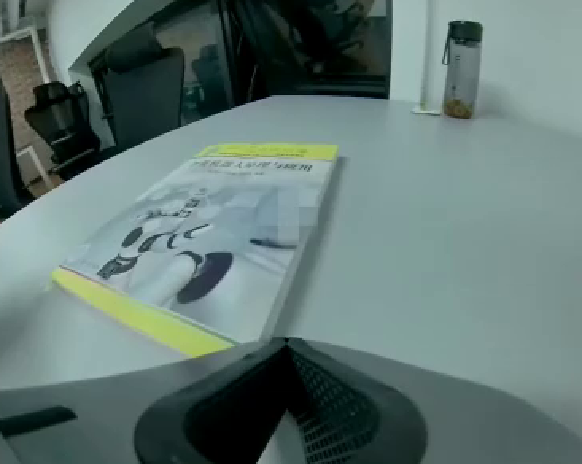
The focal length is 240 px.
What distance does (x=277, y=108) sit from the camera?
56.9 centimetres

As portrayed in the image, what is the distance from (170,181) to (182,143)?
0.218 m

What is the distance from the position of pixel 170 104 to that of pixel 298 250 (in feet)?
3.591

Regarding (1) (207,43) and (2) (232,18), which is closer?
(2) (232,18)

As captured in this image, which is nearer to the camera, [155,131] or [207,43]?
[155,131]

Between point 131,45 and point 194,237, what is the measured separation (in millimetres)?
1218

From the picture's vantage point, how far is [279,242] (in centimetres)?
15.4

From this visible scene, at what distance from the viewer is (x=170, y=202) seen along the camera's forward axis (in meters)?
0.205

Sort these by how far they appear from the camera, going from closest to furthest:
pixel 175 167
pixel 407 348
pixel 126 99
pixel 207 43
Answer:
pixel 407 348
pixel 175 167
pixel 126 99
pixel 207 43

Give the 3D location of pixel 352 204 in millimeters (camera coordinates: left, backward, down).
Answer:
(-50, -193, -23)

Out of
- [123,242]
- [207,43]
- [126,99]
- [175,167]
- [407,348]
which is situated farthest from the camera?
[207,43]

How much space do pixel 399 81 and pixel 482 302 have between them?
649 millimetres

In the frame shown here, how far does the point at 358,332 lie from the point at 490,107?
697 mm

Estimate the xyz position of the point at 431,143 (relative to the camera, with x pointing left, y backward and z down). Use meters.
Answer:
(-0.195, -0.293, -0.120)

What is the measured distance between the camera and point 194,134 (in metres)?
0.458

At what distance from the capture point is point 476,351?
90 mm

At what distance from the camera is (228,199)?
7.85 inches

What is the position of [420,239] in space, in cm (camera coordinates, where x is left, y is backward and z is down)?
(-8.8, -15.3, 0.5)

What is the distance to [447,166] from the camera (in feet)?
0.774

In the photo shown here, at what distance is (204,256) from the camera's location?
150 millimetres

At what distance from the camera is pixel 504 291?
0.362 feet

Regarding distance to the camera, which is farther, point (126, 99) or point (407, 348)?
point (126, 99)

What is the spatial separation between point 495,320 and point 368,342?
7.0 cm
